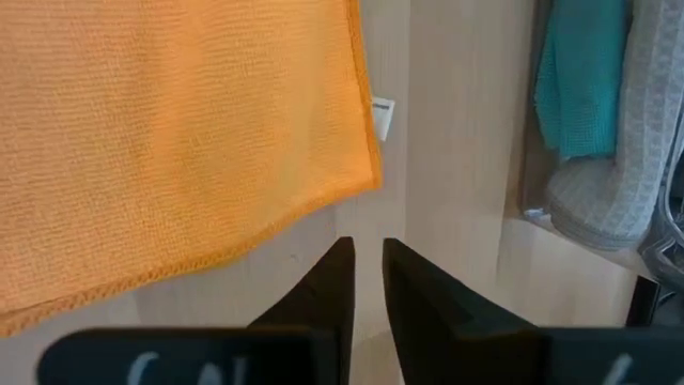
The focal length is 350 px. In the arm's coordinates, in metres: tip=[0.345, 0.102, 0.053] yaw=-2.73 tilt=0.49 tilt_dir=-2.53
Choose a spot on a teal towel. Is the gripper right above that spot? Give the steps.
Teal towel: pixel (584, 74)
Spot straight below the gripper: (302, 198)
Error right in the picture ~ 0.167 m
Error up in the picture ~ 0.060 m
Picture right, in the arm's axes = (cos(yaw), sin(yaw)) = (cos(-2.73), sin(-2.73)) = (-0.916, -0.400)
Picture up, in the arm's axes = (-sin(yaw), cos(yaw)) = (0.400, -0.916)
Move = error right * picture right + error up * picture up = 0.167 * (-0.916, -0.400) + 0.060 * (0.400, -0.916) = (-0.129, -0.122) m
Target = tip + move = (0.345, 0.102) + (-0.129, -0.122) = (0.216, -0.020) m
Distance to move = sqrt((-0.129)**2 + (-0.122)**2) = 0.178 m
Lined up (within 0.02 m)? 0.178 >= 0.02, so no
